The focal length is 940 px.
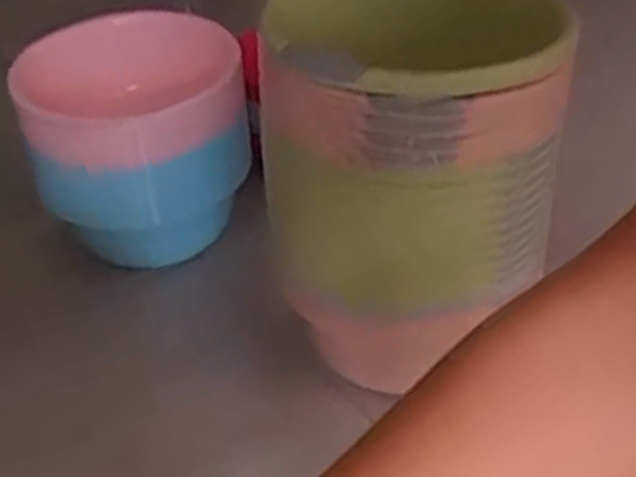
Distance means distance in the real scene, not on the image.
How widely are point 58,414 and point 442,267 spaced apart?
21.97 inches

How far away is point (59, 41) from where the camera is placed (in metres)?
1.270

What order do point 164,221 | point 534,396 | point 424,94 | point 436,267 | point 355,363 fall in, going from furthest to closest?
1. point 164,221
2. point 355,363
3. point 436,267
4. point 424,94
5. point 534,396

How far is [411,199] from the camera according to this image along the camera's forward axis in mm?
939

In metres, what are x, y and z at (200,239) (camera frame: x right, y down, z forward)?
(-0.175, 0.001, 1.397)

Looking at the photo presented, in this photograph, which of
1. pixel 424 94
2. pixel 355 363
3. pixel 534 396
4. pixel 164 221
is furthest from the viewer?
pixel 164 221

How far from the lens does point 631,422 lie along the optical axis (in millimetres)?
344

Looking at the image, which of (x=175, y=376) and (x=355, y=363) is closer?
(x=355, y=363)

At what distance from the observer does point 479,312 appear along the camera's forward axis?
1.091 metres

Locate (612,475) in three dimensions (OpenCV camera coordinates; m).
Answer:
(0.111, 0.089, 0.353)

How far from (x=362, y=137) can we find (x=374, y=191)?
2.20 inches

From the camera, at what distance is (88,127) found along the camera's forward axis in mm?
1203

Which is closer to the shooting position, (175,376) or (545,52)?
(545,52)

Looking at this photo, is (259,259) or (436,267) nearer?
(436,267)

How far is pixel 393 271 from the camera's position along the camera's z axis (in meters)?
0.986

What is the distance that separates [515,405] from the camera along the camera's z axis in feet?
1.124

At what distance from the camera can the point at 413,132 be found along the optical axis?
93.3 cm

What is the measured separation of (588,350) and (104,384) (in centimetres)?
102.8

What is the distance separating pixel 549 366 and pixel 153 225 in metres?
1.041

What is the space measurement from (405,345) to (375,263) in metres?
0.150

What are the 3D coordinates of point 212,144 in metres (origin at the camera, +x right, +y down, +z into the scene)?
(-0.146, -0.130, 1.290)

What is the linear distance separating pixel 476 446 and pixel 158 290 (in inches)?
41.50

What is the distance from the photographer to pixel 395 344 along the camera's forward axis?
3.558 feet
